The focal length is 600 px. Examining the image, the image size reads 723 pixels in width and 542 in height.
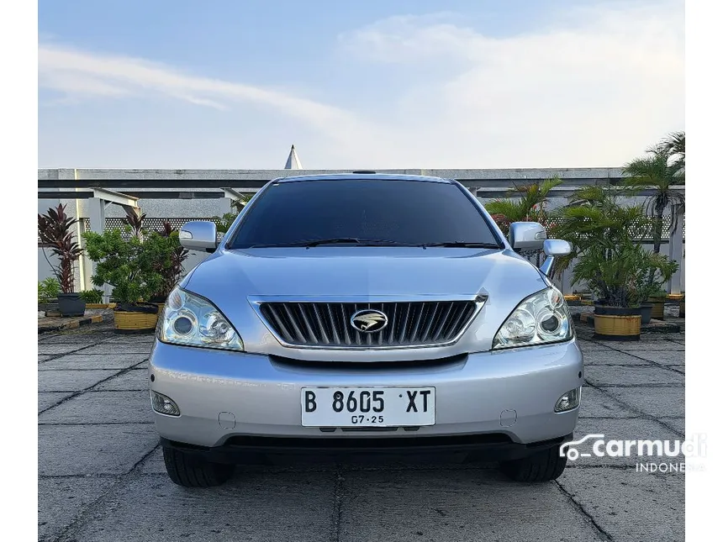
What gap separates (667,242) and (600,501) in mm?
11482

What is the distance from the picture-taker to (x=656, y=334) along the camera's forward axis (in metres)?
8.72

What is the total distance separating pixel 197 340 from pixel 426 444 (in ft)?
3.08

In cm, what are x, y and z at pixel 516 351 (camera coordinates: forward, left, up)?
(224, -58, -30)

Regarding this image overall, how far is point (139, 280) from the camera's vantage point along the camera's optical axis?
903 cm

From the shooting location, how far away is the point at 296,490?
8.87 ft

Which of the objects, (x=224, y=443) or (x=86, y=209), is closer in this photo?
(x=224, y=443)

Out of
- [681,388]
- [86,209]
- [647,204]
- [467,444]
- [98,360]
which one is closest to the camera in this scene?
[467,444]

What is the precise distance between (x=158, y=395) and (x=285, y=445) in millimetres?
542

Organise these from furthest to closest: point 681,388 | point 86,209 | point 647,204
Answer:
point 86,209 → point 647,204 → point 681,388

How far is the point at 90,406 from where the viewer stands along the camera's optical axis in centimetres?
438

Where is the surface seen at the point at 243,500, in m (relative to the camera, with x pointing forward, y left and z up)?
(2.59, 0.51, -0.99)

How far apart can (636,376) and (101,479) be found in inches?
179

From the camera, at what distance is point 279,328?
7.25 feet

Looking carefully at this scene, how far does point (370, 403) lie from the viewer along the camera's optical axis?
2.07 meters

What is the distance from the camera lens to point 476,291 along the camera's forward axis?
231 centimetres

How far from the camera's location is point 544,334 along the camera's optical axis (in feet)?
7.71

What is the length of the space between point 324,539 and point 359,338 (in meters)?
0.76

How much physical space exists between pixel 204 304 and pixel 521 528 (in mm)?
1495

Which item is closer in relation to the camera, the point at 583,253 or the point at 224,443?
the point at 224,443

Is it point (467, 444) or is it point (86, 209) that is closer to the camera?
point (467, 444)

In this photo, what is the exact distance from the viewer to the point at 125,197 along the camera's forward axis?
14242mm

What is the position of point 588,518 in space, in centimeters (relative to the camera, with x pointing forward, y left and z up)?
(239, -90, -98)
